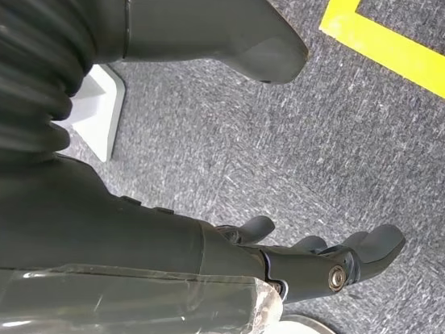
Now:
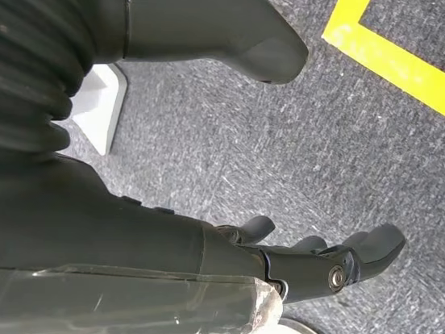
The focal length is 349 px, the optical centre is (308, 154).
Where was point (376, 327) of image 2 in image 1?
[388, 318]
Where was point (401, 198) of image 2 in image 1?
[407, 186]
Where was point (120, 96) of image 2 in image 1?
[119, 101]
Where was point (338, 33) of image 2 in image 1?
[336, 23]
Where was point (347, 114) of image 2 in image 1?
[349, 104]
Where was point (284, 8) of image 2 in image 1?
[280, 2]
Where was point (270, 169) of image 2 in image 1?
[273, 165]
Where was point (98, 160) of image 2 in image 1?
[100, 167]
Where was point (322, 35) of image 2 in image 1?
[320, 27]
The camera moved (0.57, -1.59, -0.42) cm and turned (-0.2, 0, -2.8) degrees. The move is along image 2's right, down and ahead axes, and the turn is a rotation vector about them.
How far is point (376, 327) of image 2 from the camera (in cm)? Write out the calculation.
Match in image 1: (388, 318)
Lens distortion: small
Without the rotation = (388, 318) rotated by (0.2, 0, 2.8) degrees = (380, 320)
Parallax in y = 320 − 327 = -7 px, too small to triangulate
Depth by eye ≈ 67.3 cm
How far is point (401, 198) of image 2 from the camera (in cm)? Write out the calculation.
Match in image 1: (407, 186)
Lens distortion: small
Without the rotation = (407, 186) rotated by (0.2, 0, 2.8) degrees = (405, 190)
Parallax in y = 190 − 198 = -8 px, too small to triangulate
Depth by eye ≈ 60.8 cm
